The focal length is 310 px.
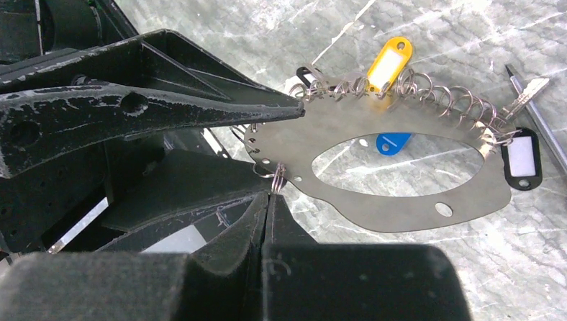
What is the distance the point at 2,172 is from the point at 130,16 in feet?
1.155

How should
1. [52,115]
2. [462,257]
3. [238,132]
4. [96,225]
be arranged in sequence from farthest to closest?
[238,132] > [462,257] > [96,225] > [52,115]

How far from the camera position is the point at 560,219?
0.226 metres

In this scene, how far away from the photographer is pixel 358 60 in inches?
10.29

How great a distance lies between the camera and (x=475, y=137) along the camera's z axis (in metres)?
0.214

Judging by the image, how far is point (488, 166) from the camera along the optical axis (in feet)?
0.738

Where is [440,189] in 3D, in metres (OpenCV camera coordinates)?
(0.131, 0.024, 0.260)

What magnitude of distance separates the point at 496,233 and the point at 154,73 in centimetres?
27.3

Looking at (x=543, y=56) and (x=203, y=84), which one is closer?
(x=203, y=84)

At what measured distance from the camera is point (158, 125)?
0.396 feet

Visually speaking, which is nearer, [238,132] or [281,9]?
[281,9]

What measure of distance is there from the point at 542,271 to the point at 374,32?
9.04 inches

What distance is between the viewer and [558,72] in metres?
0.203

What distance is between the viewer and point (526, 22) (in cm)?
20.4

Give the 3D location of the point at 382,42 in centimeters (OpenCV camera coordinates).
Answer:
(7.9, -9.4, 24.9)

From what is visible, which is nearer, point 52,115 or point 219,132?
point 52,115

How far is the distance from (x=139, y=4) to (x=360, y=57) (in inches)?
10.59

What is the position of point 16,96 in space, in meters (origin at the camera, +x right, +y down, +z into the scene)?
(-0.073, -0.017, 0.084)

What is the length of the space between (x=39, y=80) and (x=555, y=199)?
30.6 cm

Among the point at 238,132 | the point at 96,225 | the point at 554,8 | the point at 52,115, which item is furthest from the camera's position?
the point at 238,132

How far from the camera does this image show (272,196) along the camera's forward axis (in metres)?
0.138

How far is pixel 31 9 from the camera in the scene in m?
0.304

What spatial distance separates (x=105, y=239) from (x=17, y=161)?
5.8 centimetres
